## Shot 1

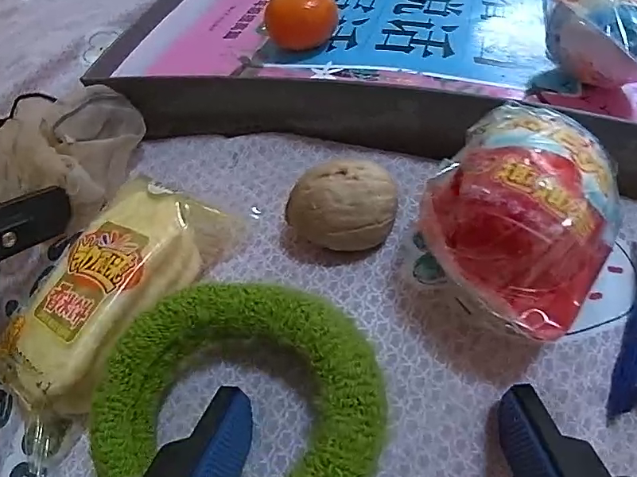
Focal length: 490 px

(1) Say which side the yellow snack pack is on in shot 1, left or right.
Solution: Left.
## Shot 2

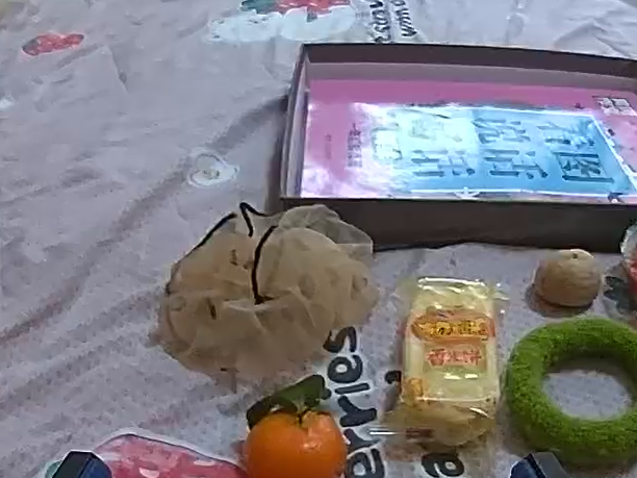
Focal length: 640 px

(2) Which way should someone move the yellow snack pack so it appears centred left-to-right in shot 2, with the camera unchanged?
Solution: Left.
